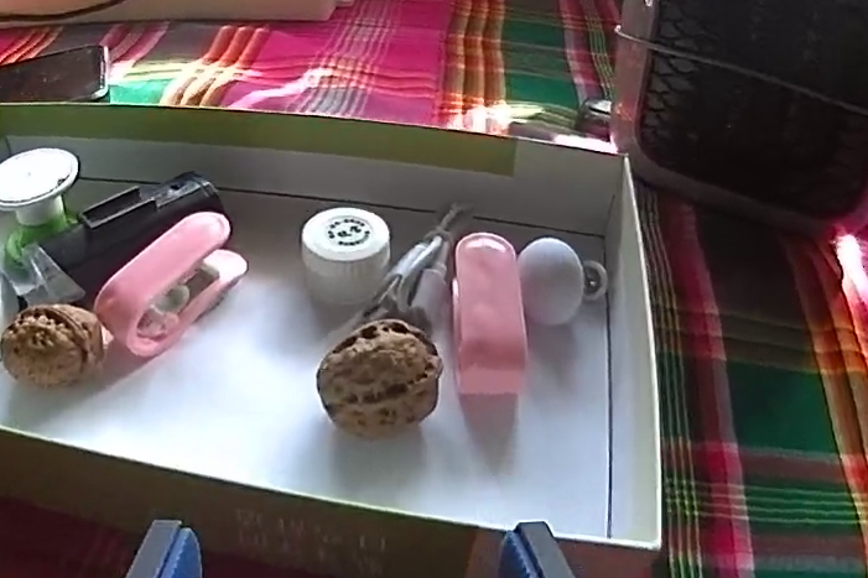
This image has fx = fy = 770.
Q: Before I do anything, I need to know how wide the white cap is. A rough figure will do. Reply in plain English.
A: Roughly 27 mm.
Q: What distance is the shallow green box from the camera at? A rough figure will do. Reply in plain English.
A: Roughly 155 mm.
Q: What is the depth value of the small grey heater? A rough figure will do. Reply in plain English.
A: 219 mm or so.
